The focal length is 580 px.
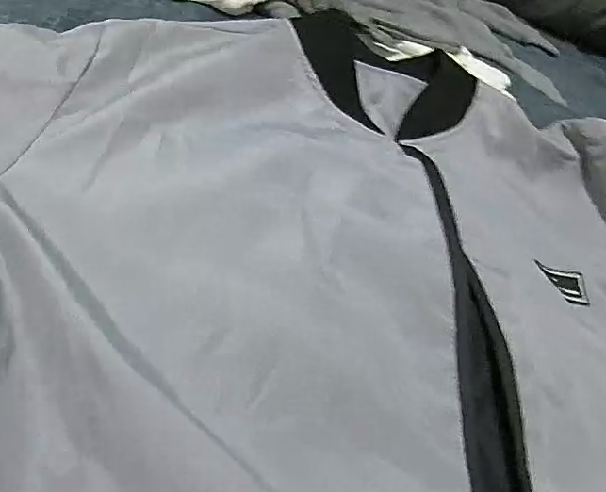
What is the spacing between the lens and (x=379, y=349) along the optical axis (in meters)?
0.244

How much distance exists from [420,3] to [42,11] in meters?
0.365

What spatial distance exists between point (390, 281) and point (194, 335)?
3.88 inches

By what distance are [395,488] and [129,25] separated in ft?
0.957

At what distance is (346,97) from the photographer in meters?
0.393

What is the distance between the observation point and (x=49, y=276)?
7.66 inches

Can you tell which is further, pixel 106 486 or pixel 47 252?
pixel 47 252

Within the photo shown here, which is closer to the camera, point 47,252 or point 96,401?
point 96,401

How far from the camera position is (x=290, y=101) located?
363 millimetres

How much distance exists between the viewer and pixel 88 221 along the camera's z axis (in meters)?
0.224

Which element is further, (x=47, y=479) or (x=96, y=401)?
(x=96, y=401)

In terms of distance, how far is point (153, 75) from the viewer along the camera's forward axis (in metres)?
0.309

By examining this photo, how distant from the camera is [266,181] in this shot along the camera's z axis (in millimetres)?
281

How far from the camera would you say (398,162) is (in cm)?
32.9

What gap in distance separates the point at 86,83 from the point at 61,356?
0.528ft

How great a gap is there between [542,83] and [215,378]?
2.210ft

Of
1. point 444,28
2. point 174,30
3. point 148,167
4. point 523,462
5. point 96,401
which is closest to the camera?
point 96,401

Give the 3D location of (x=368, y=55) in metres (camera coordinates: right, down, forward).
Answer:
(0.055, -0.161, 0.468)

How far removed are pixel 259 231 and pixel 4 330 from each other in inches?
4.69

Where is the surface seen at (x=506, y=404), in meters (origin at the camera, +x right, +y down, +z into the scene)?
(0.096, 0.069, 0.254)

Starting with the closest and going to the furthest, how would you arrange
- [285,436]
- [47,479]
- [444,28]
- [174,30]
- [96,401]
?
[47,479] < [96,401] < [285,436] < [174,30] < [444,28]

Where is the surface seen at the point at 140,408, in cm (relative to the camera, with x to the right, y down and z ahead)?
(-5.3, 5.2, 18.1)

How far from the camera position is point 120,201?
0.239 meters
